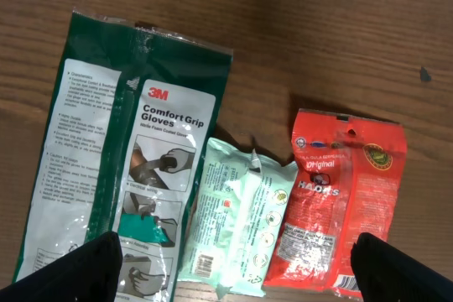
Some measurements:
**To drop the red snack pack out of the shot soonest, which way should the camera pan, left or right?**
left

**If you index the photo as a matrix with rows counted from the top, does the barcode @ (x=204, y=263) sit in a later row than the green packet @ (x=247, y=183)?**
yes

**Which sideways nudge to the green packet @ (x=247, y=183) is the risky one with the red snack pack nearby, right or left from the camera's view?**
right

**Working up from the photo's lower edge, would the barcode be met later than the red snack pack?**
no

